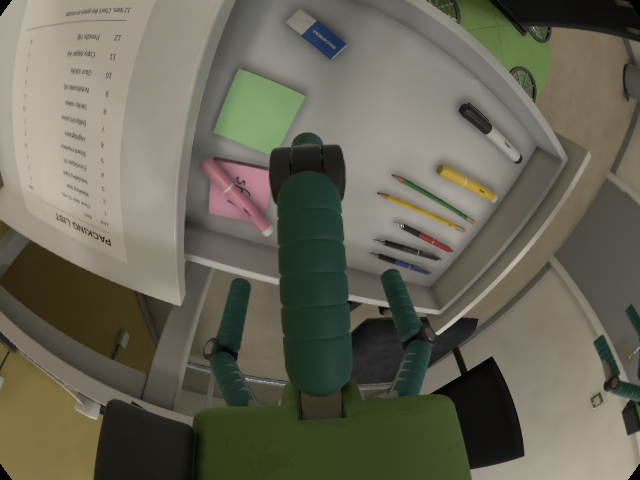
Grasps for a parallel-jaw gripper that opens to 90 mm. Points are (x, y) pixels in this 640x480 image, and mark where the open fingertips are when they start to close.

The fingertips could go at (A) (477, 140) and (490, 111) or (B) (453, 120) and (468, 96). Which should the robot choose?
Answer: A

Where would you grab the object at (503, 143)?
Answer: [[485, 146], [498, 124]]

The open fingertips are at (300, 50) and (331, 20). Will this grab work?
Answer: Yes

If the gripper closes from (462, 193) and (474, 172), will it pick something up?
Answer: Yes

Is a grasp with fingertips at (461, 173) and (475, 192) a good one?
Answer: No

